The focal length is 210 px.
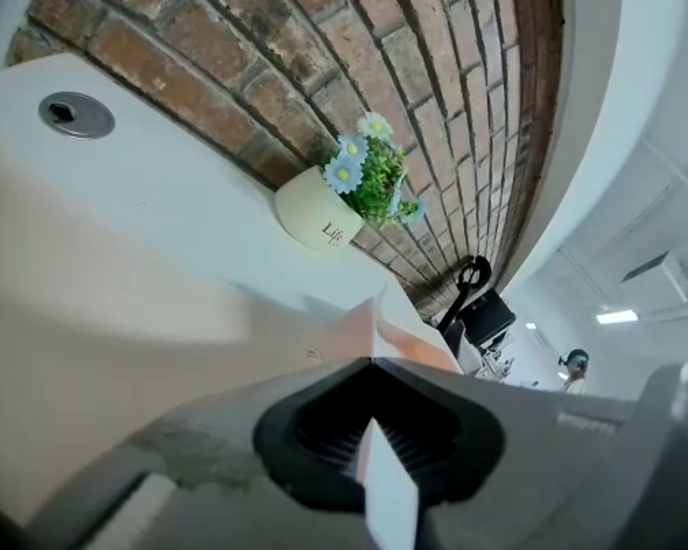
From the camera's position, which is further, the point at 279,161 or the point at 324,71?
the point at 279,161

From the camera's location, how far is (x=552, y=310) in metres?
2.611

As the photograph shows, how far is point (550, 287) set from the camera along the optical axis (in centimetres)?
257.8

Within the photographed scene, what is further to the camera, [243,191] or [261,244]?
[243,191]

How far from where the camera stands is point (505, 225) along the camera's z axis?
77.8 cm

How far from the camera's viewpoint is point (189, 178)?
0.489 ft

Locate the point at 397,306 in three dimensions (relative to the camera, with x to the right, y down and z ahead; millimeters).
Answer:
(122, 73, 460)

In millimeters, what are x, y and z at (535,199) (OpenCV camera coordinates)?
(817, -305, 629)

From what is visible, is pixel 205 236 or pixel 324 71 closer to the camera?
pixel 205 236

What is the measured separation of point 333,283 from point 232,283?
144mm

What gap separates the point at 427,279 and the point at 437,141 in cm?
65.2

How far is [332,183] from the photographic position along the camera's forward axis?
0.182 metres

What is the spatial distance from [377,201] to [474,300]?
186.4 centimetres

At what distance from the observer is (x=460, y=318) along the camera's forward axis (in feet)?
5.551

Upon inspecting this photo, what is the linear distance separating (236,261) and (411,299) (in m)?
0.955

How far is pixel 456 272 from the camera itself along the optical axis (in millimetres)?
993

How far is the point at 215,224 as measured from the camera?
153 mm
